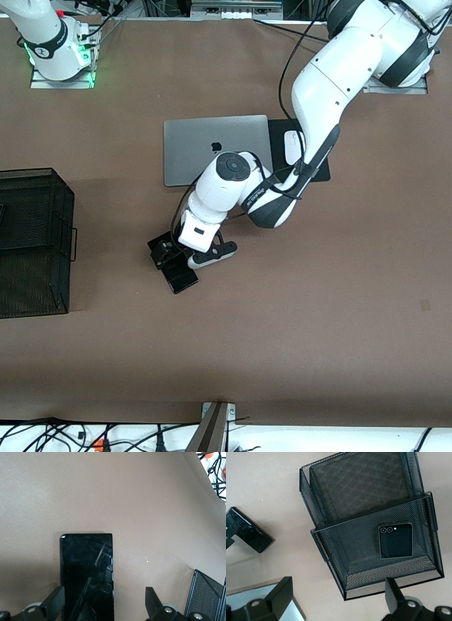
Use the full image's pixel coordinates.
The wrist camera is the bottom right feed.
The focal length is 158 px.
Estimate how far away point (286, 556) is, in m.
0.538
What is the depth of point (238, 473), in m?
0.448
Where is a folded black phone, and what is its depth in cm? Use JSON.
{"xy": [396, 540], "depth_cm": 34.0}
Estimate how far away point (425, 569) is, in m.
0.392
